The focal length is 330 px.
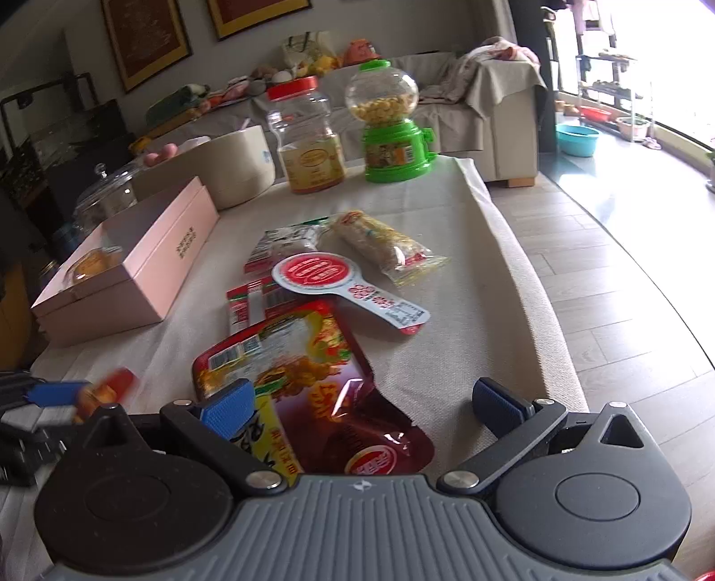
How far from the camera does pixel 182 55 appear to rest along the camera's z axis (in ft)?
5.735

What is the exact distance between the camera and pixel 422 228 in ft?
0.916

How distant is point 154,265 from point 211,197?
0.192 meters

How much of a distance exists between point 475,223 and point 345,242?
4.26 inches

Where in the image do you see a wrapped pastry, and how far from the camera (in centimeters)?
(91, 264), 28.2 centimeters

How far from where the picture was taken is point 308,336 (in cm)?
17.9

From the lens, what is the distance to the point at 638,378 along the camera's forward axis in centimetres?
59.1

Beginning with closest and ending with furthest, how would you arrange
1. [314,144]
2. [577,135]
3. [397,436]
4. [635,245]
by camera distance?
1. [397,436]
2. [314,144]
3. [635,245]
4. [577,135]

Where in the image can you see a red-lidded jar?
[309,143]

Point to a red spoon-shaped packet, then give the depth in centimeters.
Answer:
(331, 277), 22.4 centimeters

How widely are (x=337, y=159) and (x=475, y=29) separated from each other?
2000 mm

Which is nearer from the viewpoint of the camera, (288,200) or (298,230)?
(298,230)

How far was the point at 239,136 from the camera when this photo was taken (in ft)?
1.323

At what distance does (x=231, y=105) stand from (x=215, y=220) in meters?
1.921

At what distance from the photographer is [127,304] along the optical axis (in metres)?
0.252

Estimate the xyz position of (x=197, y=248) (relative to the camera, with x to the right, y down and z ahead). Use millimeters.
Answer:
(-185, -50, 355)

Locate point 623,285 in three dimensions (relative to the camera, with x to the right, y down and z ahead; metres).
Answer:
(0.861, -0.026, 0.835)

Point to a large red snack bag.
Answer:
(313, 380)

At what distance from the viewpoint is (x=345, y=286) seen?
215 mm

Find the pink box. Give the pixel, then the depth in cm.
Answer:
(134, 277), 24.0 cm

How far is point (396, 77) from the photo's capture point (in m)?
0.325

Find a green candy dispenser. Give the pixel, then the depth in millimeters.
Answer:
(390, 129), 357 millimeters

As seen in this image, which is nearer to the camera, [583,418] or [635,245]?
[583,418]
